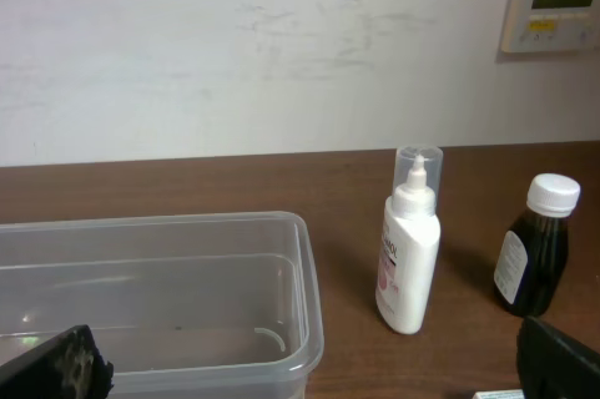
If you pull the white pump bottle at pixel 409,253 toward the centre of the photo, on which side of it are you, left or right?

Left

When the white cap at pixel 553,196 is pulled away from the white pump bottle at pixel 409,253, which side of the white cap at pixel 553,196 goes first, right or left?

Right

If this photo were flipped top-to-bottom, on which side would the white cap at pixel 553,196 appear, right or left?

Right

